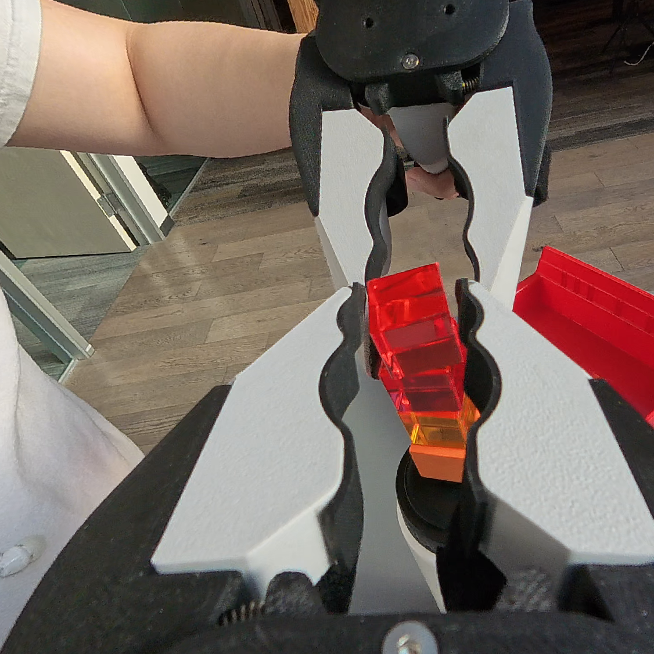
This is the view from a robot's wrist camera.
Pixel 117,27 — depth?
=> About 0.3 m
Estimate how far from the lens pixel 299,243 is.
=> About 2.6 m
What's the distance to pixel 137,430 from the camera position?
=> About 1.9 m
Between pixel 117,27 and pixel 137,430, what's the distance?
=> About 1.8 m
